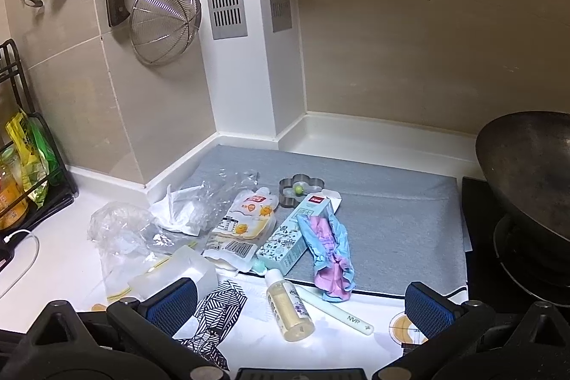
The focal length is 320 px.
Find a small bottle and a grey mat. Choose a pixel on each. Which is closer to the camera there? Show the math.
Small bottle: pixel (288, 311), depth ≈ 34.1 cm
Grey mat: pixel (391, 221), depth ≈ 48.1 cm
Comparison: 34.1 < 48.1
Closer: small bottle
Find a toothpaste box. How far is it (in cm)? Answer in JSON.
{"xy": [297, 238], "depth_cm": 42.8}
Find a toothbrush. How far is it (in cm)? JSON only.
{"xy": [335, 311], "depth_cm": 36.1}
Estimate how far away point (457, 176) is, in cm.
58.2
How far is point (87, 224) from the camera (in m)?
0.54
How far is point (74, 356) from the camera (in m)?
0.05
